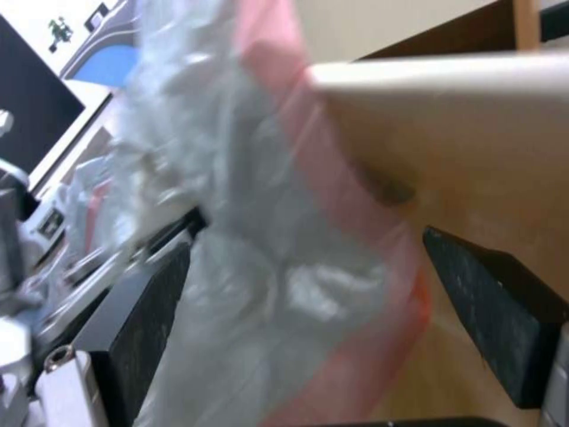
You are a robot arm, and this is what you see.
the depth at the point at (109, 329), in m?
0.08 metres
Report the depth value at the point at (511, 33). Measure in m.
0.33 metres
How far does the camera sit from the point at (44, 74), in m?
3.83 metres
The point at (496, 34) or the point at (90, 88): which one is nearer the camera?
The point at (496, 34)
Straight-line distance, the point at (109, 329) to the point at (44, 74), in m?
5.13 metres
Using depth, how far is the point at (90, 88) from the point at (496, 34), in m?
5.00 metres
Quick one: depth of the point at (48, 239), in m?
1.73 metres
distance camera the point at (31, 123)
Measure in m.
3.78 metres
